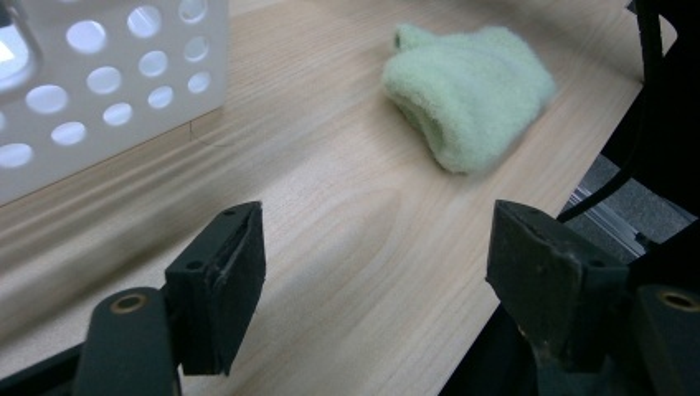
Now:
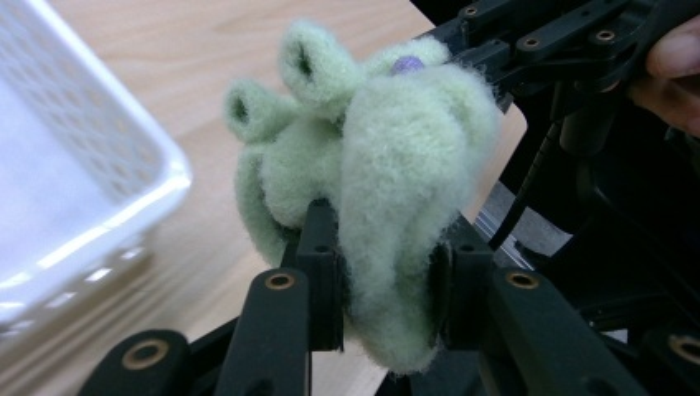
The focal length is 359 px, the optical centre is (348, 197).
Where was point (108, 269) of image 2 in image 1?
[175, 95]
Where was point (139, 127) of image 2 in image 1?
out of view
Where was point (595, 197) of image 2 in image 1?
out of view
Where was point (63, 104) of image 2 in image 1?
out of view
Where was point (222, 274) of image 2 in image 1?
[304, 140]
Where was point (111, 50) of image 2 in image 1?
out of view
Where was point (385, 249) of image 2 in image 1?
out of view
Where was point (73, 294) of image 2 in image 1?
[133, 117]
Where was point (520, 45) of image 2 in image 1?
moved
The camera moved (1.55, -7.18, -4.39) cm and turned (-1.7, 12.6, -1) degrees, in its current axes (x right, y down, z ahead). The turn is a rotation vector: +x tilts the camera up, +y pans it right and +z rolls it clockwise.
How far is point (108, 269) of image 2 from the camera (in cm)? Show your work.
In image 1: (175, 95)
Lens distortion: small
Without the rotation = (175, 95) rotated by (1.7, -12.6, 1) degrees = (64, 63)
Parallax in y = 63 - 269 = -206 px
Pixels from centre = 63 - 197 = -134 px
Depth = (focal length * move down - pixels from centre * move ahead) / parallax = (359 * (-7.18) - (-134) * (-4.39)) / (-206) = (-2577.62 - 588.26) / (-206) = -3165.88 / (-206) = 15.4 cm
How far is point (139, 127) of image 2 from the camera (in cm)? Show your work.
In image 1: out of view, so can't triangulate
Depth by eye: about 12.3 cm
